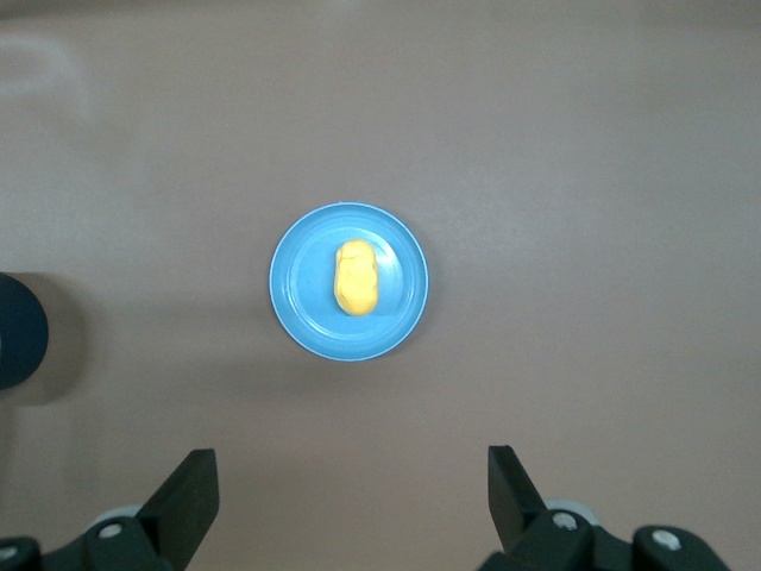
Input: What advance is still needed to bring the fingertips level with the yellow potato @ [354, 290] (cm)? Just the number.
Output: 38.0
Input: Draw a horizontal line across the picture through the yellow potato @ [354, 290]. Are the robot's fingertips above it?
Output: no
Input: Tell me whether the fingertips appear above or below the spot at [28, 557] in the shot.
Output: above
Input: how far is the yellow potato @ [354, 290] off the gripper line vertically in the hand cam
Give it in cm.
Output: up 1.2
